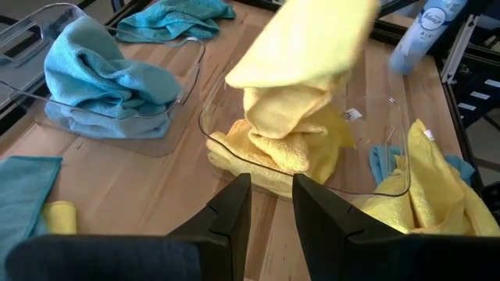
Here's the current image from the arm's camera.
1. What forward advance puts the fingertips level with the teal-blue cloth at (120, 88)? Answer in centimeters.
25.7 centimeters.
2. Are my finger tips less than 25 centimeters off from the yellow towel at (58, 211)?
No.
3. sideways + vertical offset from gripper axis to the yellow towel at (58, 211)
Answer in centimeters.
24.3 centimeters to the left / 12.4 centimeters down.
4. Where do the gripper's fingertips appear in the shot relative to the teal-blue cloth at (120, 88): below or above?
Below.
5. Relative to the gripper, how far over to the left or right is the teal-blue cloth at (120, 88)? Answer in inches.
7.6 inches to the left.
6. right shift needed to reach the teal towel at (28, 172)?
No.
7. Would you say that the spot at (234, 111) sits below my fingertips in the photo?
No.
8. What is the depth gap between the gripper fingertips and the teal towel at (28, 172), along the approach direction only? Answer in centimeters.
19.3 centimeters.
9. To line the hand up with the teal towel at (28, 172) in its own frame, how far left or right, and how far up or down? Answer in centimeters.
30.0 centimeters to the left / 9.2 centimeters down.
